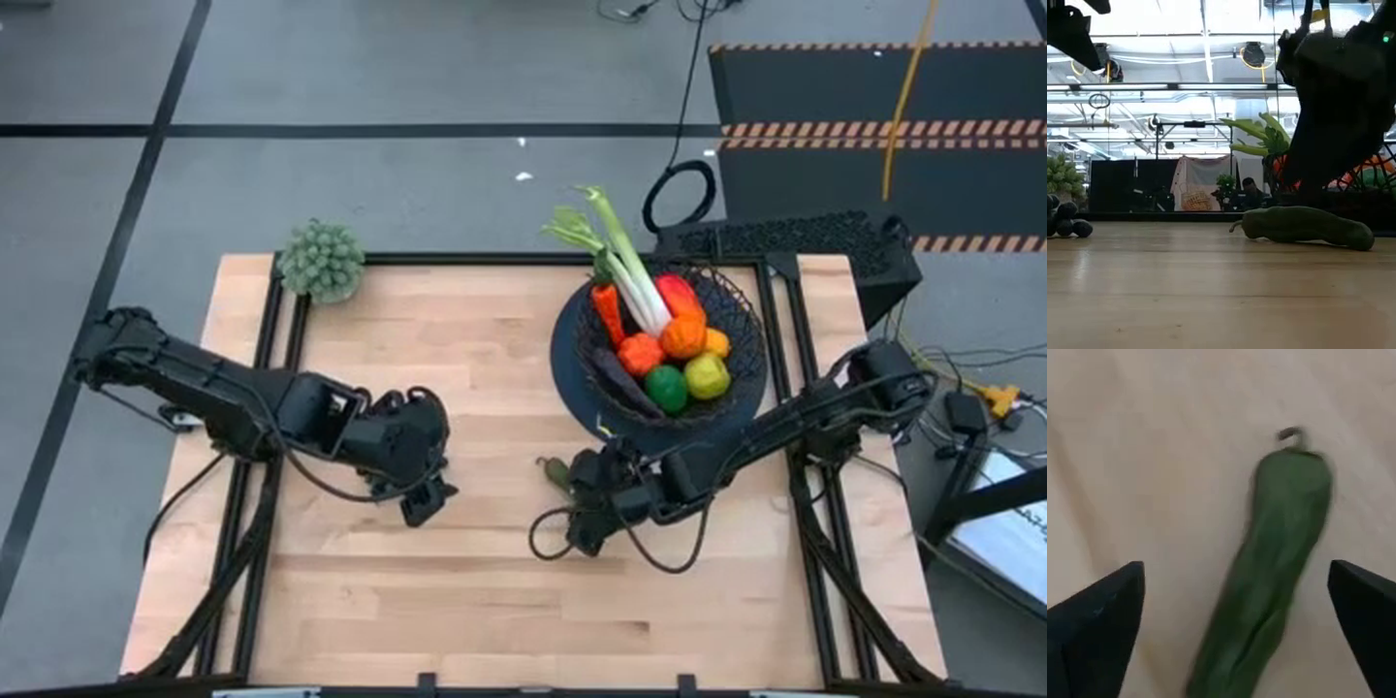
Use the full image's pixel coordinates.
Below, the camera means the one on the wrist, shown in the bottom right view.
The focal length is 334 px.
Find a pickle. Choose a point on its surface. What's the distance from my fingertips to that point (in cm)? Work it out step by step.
Where the fingertips would meet: pixel (1235, 573), depth ≈ 10.9 cm
Pickle: pixel (1269, 561), depth ≈ 12.8 cm
Ahead = object depth − fingertip depth = 12.8 − 10.9 = 1.9 cm
Right of the fingertips ≈ 1.5 cm
Down from the fingertips ≈ -0.1 cm
Total distance = √(ahead² + right² + down²) = √(1.9² + 1.5² + (-0.1)²) = 2.4 cm
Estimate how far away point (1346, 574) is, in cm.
9.5
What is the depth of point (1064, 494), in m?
0.18
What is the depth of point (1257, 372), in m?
0.19
